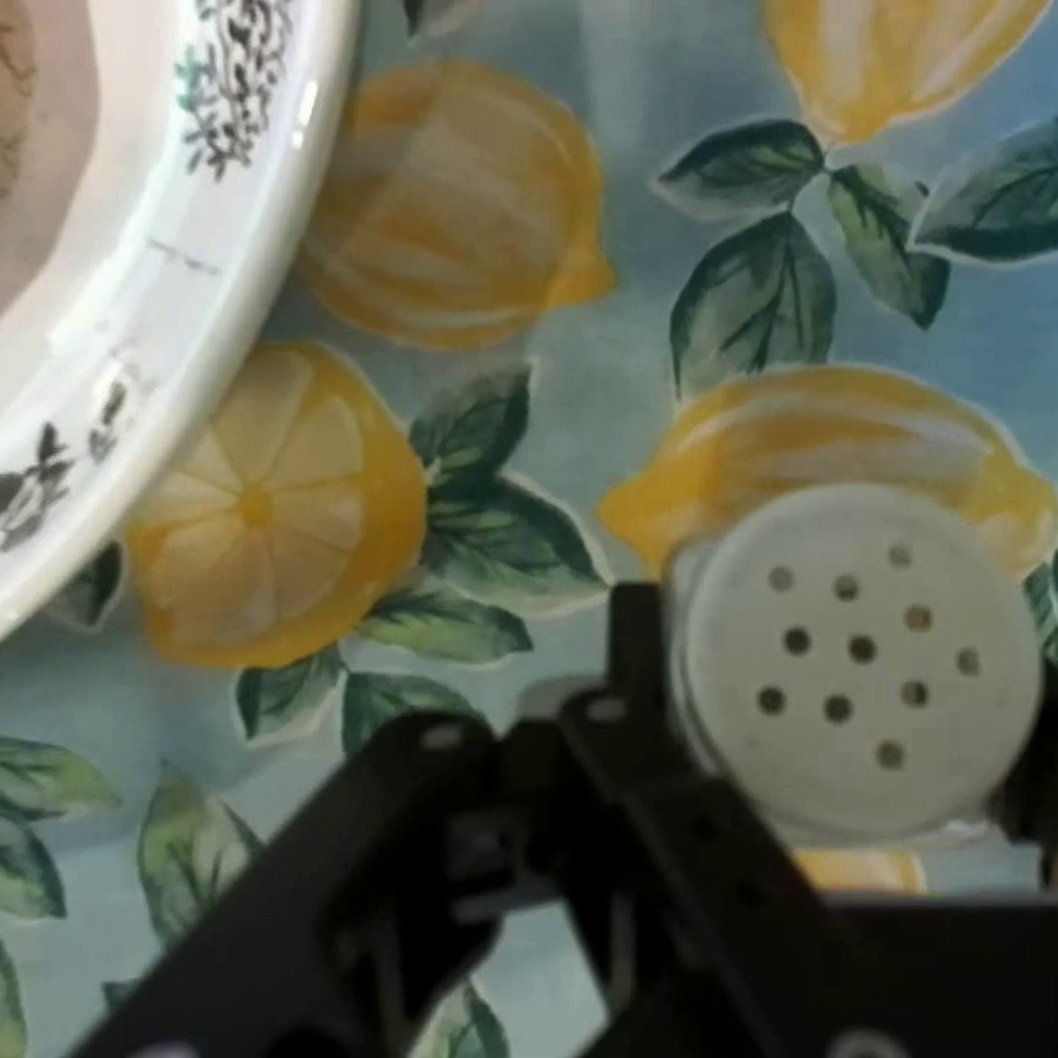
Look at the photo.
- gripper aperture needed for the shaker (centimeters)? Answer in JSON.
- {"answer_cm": 4.7}
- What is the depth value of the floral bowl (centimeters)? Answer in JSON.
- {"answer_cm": 18.5}
